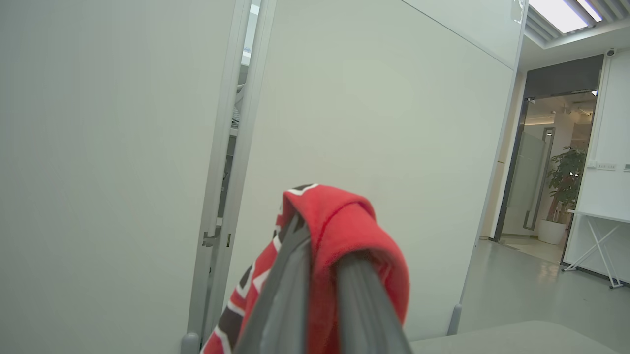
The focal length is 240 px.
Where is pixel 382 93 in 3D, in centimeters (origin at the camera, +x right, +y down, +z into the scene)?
(20.0, -25.0, 71.7)

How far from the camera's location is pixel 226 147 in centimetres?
57.6

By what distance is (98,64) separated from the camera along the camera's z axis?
457 millimetres

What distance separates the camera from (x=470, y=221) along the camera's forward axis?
37.45 inches

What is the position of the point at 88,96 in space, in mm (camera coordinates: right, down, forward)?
(-452, -162, 458)

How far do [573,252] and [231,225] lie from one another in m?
3.845

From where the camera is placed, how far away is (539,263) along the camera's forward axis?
8.953 feet

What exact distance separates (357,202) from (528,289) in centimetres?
280.8

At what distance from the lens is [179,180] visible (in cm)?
54.4

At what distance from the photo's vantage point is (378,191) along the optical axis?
75.7cm

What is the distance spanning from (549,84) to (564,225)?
226.4 centimetres

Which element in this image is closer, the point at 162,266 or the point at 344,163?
the point at 162,266

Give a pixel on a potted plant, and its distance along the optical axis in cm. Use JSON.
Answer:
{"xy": [566, 181], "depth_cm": 356.7}

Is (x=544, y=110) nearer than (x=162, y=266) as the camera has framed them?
No

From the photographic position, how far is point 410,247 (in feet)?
2.755

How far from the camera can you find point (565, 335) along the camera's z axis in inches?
24.70

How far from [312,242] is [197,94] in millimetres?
568

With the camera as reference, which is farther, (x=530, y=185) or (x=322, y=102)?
(x=530, y=185)
